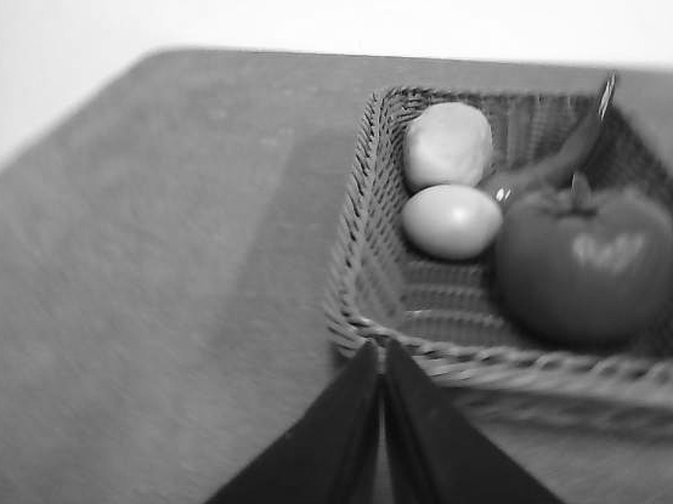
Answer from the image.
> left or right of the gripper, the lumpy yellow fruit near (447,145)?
Right, I think.
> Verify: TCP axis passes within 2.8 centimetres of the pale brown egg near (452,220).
no
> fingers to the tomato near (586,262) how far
About 14.4 centimetres.
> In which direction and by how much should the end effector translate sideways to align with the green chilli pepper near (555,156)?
Maybe 11.9 centimetres right.
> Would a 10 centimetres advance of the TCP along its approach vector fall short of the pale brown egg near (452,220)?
yes
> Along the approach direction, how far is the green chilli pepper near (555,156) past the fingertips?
Roughly 27.1 centimetres.
